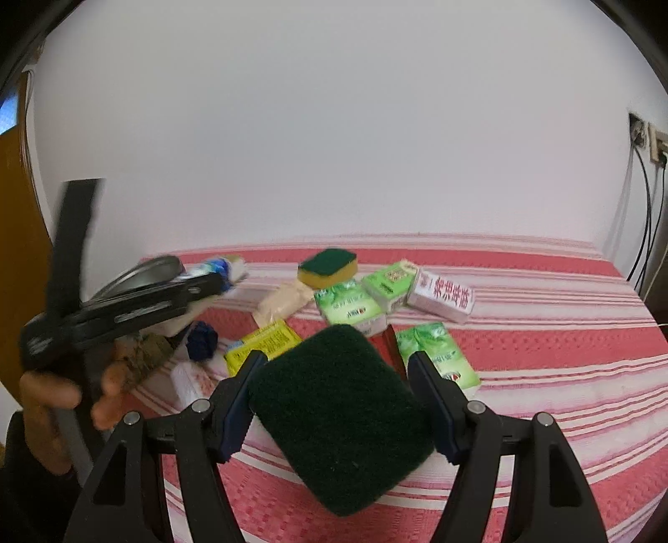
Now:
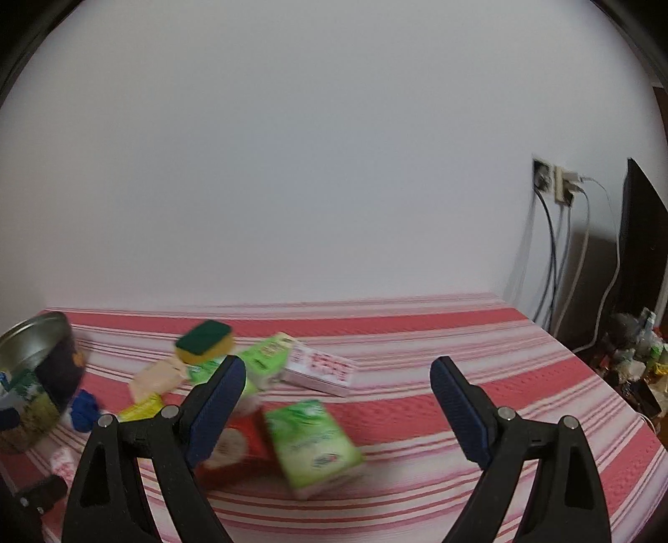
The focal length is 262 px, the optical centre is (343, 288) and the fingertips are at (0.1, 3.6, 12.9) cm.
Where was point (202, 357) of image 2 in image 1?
[327, 281]
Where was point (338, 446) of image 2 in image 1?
[459, 367]
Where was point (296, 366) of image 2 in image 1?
[422, 291]
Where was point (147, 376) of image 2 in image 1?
[270, 303]
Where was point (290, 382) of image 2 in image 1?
[414, 306]
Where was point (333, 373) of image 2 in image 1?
[455, 299]
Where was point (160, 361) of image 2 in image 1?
[284, 288]
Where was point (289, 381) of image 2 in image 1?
[413, 305]
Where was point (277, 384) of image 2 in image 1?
[401, 308]
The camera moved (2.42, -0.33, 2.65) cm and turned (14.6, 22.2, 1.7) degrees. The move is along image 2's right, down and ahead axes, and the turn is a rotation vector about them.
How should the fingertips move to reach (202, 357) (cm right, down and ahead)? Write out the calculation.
In image 1: (327, 281)
Lens distortion: too large to triangulate
Estimated depth ≈ 25.5 cm
Right of the camera ≈ -15.8 cm
Down from the camera ≈ 7.7 cm
Offset = (right, down, depth) - fingertips = (-15.8, 7.7, 25.5) - (0.1, 3.6, 12.9) = (-15.9, 4.1, 12.6) cm
Between the fingers? no
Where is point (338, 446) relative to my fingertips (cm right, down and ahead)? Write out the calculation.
In image 1: (459, 367)
Lens distortion: too large to triangulate
Estimated depth ≈ 17.0 cm
Right of the camera ≈ -0.3 cm
Down from the camera ≈ 11.8 cm
Offset = (right, down, depth) - fingertips = (-0.3, 11.8, 17.0) - (0.1, 3.6, 12.9) = (-0.4, 8.2, 4.1) cm
Between the fingers? no
